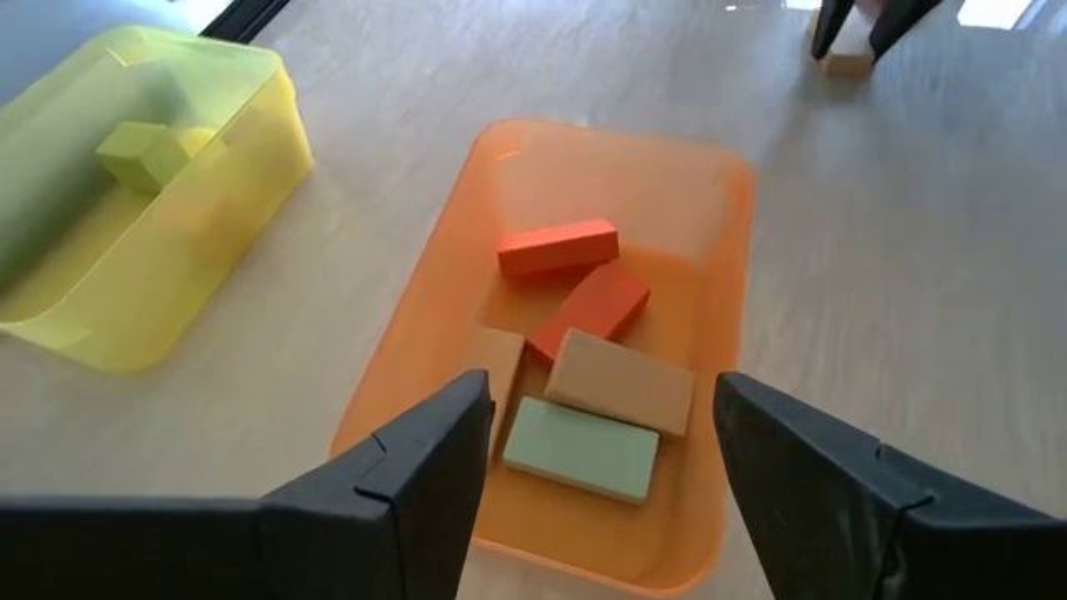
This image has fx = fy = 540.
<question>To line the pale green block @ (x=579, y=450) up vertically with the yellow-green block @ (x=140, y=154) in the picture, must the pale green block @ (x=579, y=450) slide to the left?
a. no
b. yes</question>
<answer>b.</answer>
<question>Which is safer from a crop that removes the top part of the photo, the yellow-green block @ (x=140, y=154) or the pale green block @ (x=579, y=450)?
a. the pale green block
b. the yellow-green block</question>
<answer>a.</answer>
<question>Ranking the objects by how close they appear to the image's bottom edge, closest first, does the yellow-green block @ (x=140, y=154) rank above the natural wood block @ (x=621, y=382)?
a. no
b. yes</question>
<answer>a.</answer>
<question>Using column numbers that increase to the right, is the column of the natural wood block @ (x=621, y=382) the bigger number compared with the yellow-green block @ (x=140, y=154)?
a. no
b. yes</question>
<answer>b.</answer>
